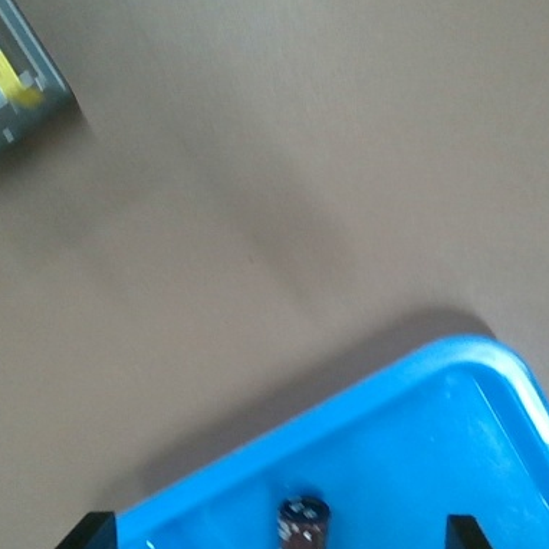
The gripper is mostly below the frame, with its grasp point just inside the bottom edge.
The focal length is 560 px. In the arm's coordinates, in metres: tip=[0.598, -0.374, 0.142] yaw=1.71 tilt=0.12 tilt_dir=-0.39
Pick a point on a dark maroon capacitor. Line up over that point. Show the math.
Dark maroon capacitor: at (303, 515)
Going straight down, the gripper lands at: (309, 415)
Offset right in the image ≈ -0.005 m
Offset up in the image ≈ -0.060 m
Image right, in the arm's axes = (cos(yaw), sin(yaw)) = (cos(1.71), sin(1.71)) = (-0.139, 0.990)
Image up, in the arm's axes = (-sin(yaw), cos(yaw)) = (-0.990, -0.139)
Move = offset right × image right + offset up × image up = -0.005 × (-0.139, 0.990) + (-0.060) × (-0.990, -0.139) = (0.060, 0.003) m
Goal = tip + move = (0.598, -0.374) + (0.060, 0.003) = (0.658, -0.371) m
Distance to move = √(0.060² + 0.003²) = 0.060 m
Lined up to begin with (within 0.02 m)? 0.060 ≥ 0.02, so no
